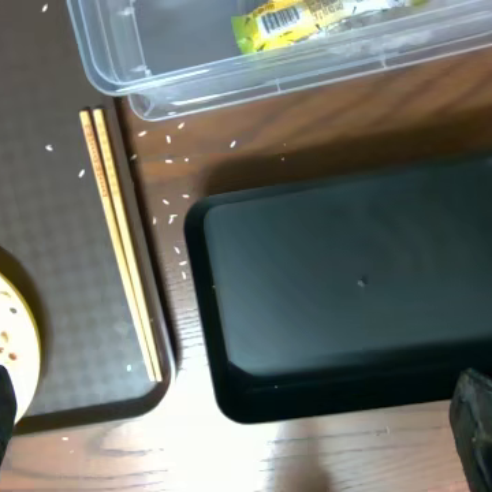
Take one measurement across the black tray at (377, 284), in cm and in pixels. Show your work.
Physical size ≈ 19.0 cm
Edges: (363, 175), (401, 403)
Size in pixels = √((401 - 363)² + (403 - 175)²) = 231 px
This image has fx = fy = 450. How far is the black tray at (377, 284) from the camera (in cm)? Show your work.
Distance from the camera = focal length × physical size / size in pixels = 450 × 19.0 / 231 = 37.0 cm
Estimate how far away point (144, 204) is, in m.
0.38
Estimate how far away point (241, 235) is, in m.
0.37
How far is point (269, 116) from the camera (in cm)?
36.0
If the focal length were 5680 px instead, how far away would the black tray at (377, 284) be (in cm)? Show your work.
Distance from the camera = focal length × physical size / size in pixels = 5680 × 19.0 / 231 = 467.2 cm
